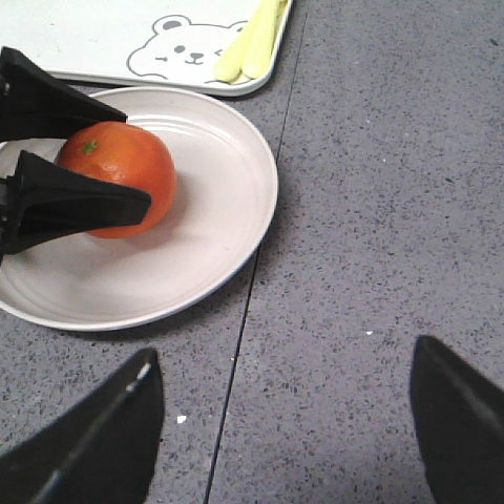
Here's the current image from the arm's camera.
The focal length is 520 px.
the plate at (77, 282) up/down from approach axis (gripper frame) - 66 mm down.
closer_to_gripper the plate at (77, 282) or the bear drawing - The plate.
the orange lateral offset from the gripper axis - 98 mm to the left.
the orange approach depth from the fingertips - 187 mm.
